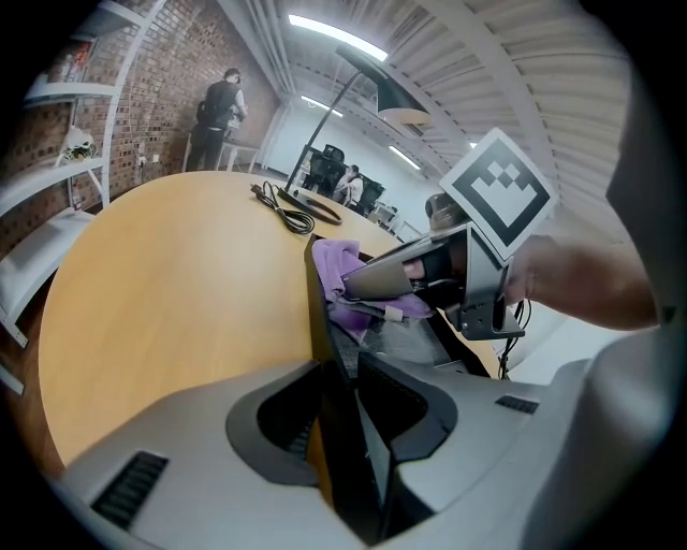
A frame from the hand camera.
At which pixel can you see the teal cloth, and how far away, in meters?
I can't find the teal cloth in this picture.
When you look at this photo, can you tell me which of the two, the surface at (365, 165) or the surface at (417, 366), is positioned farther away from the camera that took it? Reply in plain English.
The surface at (365, 165) sits farther back.
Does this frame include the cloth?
yes
